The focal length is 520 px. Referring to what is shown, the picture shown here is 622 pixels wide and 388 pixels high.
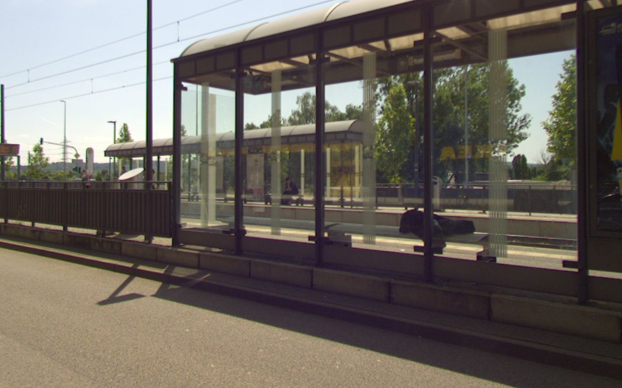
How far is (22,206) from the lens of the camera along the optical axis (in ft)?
36.0

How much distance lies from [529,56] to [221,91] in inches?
180

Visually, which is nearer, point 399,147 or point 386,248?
point 386,248

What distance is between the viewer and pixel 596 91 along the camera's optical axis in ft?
14.6

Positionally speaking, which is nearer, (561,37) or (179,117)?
(561,37)

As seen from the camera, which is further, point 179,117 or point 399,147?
point 399,147

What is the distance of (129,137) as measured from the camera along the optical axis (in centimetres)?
6407

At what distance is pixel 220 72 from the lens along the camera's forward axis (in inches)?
281

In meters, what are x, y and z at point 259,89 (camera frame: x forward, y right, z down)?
(9.12, -0.92, -1.80)

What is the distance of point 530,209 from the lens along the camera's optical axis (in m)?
17.0

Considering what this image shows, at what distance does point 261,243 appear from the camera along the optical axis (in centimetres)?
845

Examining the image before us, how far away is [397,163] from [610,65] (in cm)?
3602

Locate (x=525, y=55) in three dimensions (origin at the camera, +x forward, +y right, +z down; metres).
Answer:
(6.55, 2.62, -1.67)

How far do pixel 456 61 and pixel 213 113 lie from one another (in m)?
3.50

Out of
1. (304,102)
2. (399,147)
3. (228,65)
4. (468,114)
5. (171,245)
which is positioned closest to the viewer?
(228,65)

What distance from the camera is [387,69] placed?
7.67 m

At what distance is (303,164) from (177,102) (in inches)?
584

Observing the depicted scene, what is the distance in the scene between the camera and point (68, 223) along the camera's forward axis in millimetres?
9772

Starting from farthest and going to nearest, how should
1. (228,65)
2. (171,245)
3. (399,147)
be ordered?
(399,147) → (171,245) → (228,65)

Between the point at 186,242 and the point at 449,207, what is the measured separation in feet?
41.9

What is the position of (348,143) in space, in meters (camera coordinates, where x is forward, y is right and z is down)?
(21.03, 1.49, -1.99)

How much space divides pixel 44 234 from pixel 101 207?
1.92 meters

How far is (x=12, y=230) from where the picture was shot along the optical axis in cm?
1099
